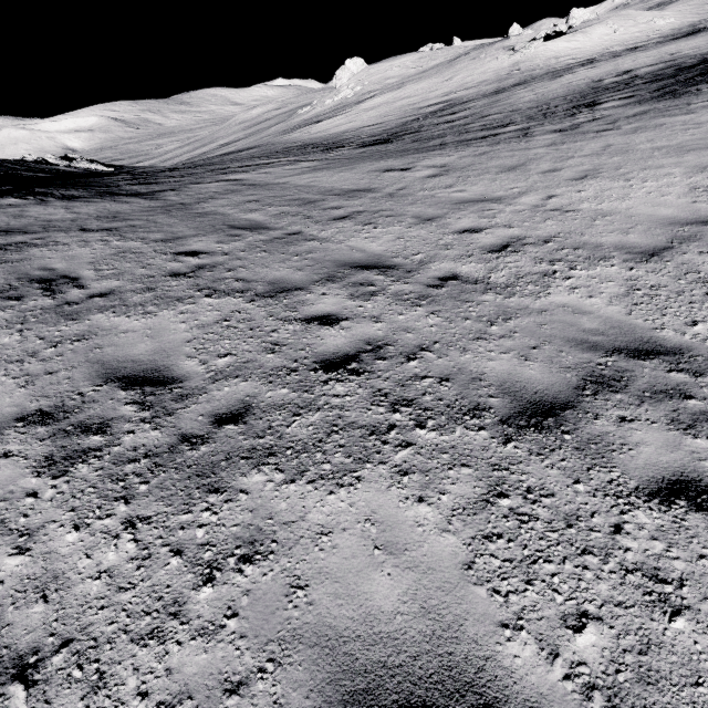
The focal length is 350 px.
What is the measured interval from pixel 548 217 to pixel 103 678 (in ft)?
29.0

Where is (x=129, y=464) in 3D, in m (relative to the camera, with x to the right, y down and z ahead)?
(-2.05, 1.01, 3.24)

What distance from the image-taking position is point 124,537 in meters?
2.70

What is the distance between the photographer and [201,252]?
24.4ft

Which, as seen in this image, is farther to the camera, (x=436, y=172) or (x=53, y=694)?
(x=436, y=172)

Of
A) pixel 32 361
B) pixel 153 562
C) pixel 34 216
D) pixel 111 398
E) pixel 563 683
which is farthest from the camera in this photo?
pixel 34 216

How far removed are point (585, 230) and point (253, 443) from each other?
6.87 m

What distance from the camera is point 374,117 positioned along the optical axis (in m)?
31.7

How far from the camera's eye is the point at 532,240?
6539mm

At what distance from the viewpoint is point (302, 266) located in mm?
6637

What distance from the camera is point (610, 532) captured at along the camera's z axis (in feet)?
8.29

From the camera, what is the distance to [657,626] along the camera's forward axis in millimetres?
2111

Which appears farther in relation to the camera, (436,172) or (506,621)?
(436,172)

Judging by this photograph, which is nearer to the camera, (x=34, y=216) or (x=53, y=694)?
(x=53, y=694)

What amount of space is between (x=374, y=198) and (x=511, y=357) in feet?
24.8

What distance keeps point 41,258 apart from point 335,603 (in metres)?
8.78

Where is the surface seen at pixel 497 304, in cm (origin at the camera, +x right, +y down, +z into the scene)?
(208, -71, 513)

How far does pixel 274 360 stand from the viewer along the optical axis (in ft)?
14.4

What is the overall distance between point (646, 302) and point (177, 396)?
6.09 metres

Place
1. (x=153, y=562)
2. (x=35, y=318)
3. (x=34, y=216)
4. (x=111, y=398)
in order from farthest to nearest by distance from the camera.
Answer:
(x=34, y=216), (x=35, y=318), (x=111, y=398), (x=153, y=562)

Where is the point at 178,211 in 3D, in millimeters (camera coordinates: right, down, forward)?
(-5340, -4329, 10781)

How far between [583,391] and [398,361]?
6.35 ft

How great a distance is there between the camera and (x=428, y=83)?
119 feet
